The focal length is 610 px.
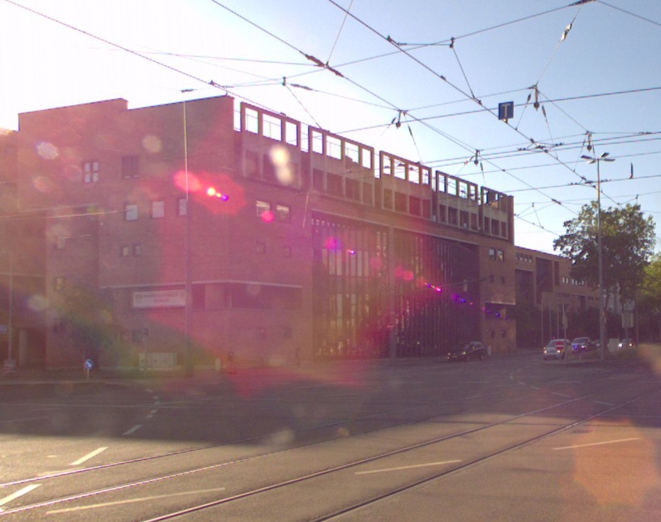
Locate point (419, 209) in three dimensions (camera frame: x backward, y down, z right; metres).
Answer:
(-64.73, -5.31, 9.50)

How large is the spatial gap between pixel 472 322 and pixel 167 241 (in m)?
31.6

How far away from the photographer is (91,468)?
9.64 metres

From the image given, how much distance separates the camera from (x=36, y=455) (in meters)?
11.4

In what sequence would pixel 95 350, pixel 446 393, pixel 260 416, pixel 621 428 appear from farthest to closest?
pixel 95 350
pixel 446 393
pixel 260 416
pixel 621 428

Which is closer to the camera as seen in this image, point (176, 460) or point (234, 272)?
point (176, 460)

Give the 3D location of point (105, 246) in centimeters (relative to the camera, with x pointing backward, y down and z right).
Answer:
(-5578, -79, -1627)

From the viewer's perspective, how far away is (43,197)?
196ft

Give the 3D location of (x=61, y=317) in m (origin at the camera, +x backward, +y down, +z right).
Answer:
(-57.63, 4.85, -20.09)

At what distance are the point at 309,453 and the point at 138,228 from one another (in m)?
46.8

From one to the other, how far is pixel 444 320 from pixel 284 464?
174 feet

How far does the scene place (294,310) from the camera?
5417 centimetres

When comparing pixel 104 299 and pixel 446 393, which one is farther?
pixel 104 299

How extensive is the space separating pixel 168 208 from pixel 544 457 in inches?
1882

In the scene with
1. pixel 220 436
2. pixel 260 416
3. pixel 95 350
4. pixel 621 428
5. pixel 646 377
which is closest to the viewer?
pixel 621 428

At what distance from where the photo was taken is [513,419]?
11.7 metres

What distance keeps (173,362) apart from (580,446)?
45307mm

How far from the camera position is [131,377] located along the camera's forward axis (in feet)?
164

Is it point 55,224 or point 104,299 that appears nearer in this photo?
point 104,299

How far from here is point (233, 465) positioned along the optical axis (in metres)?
9.05

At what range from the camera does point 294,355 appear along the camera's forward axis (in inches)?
2061

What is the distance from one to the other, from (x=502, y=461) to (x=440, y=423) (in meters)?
4.38

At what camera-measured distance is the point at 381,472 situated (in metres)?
7.58
